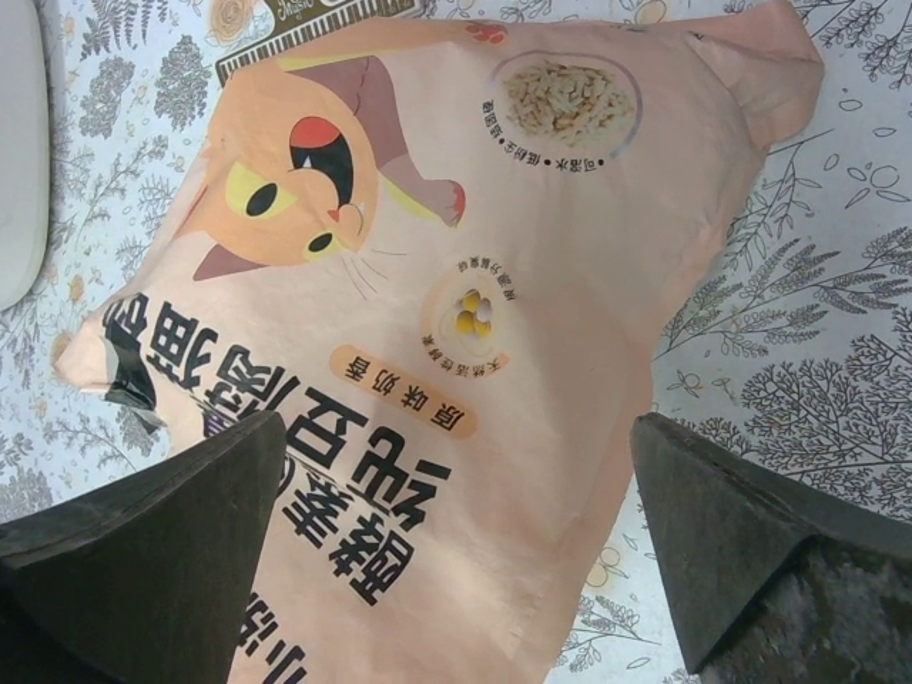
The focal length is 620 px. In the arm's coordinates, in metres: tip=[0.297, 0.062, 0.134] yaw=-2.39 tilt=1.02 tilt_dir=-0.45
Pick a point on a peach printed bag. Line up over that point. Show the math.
Peach printed bag: at (439, 241)
Going straight down, the gripper lands at: (510, 417)
Offset right in the picture ~ -0.026 m
Offset up in the picture ~ 0.053 m
Picture right, in the arm's axes = (cos(yaw), sin(yaw)) = (cos(-2.39), sin(-2.39)) = (-0.731, -0.683)
Picture up, in the arm's axes = (-sin(yaw), cos(yaw)) = (0.683, -0.731)
Move = offset right * picture right + offset up * picture up = -0.026 * (-0.731, -0.683) + 0.053 * (0.683, -0.731) = (0.055, -0.021) m
New position = tip + move = (0.297, 0.062) + (0.055, -0.021) = (0.352, 0.041) m
Length of the move = sqrt(0.055**2 + (-0.021)**2) = 0.059 m
Already lined up (within 0.02 m)? 0.059 >= 0.02, so no
